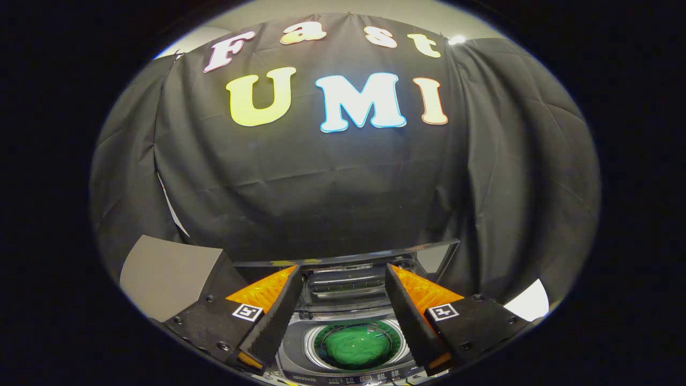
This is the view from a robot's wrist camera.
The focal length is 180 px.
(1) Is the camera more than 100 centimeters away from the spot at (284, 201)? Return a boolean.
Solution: false
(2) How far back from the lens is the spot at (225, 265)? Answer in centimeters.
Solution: 23
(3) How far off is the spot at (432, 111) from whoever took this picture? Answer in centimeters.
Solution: 67
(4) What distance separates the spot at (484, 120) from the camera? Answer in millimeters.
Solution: 578
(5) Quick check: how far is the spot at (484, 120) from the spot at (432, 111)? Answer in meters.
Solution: 0.29
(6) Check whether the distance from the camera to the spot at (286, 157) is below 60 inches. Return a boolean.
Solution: true
